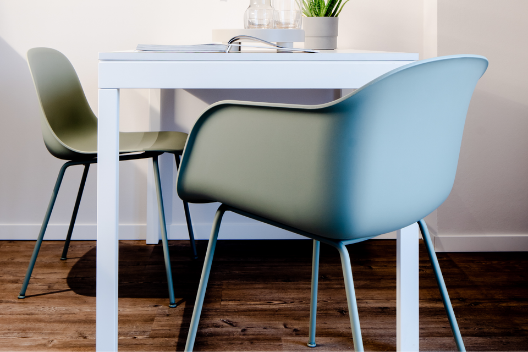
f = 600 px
Q: Say the depth of the white table top.
(A) 2.55 m (B) 1.45 m
A: (B) 1.45 m
Q: I need to know if the white table leg located at 150,181 is closer than 1 m to the camera.
(A) Yes (B) No
A: (B) No
Q: Which has more distance from the camera: the open book or the white ceramic pot?
(A) the open book (B) the white ceramic pot
A: (B) the white ceramic pot
Q: Tell me how far into the scene the molded plastic chair shell located at 338,152 sits, measured from the camera.
(A) 0.77 m (B) 0.51 m (C) 1.17 m
A: (C) 1.17 m
Q: Could you work out the distance between the molded plastic chair shell located at 338,152 and the open book located at 218,47?
(A) 0.81 m (B) 0.52 m
A: (B) 0.52 m
